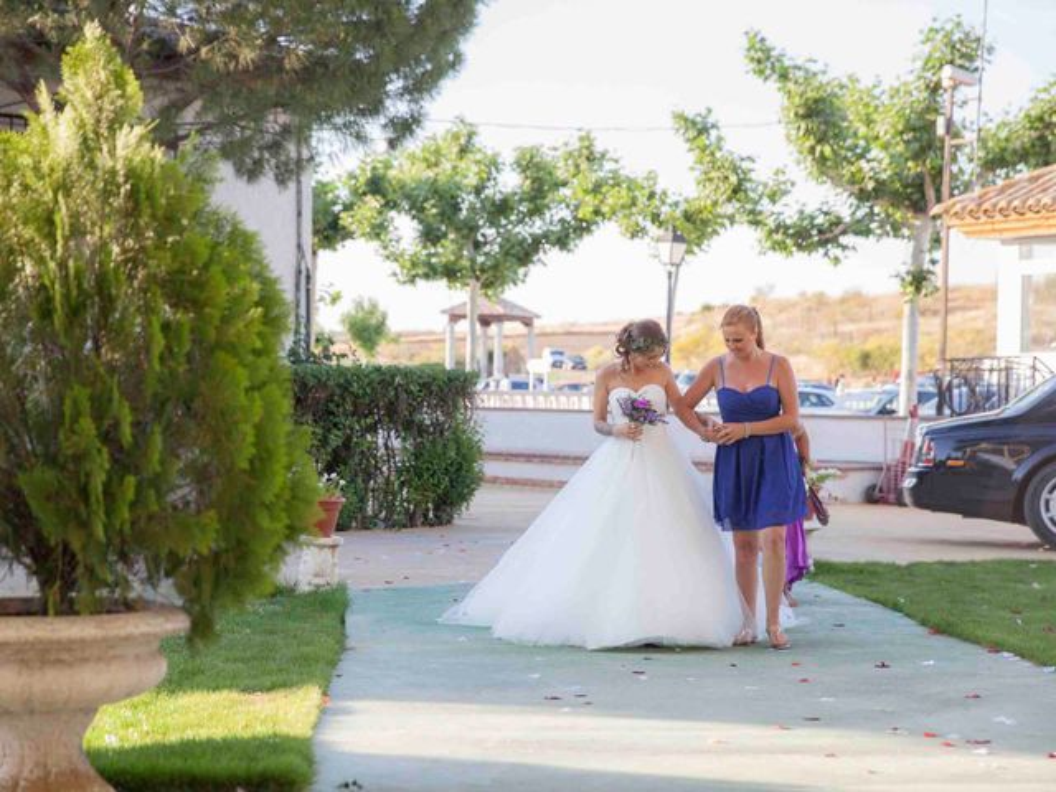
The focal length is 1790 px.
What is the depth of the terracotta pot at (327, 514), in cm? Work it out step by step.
Edges: (333, 495), (321, 537)
Actual size: about 28.5 cm
Apparent size = sqrt((333 - 321)^2 + (537 - 495)^2) = 44 px
Depth = focal length * actual size / apparent size = 1790 * 28.5 / 44 = 1159.4 cm
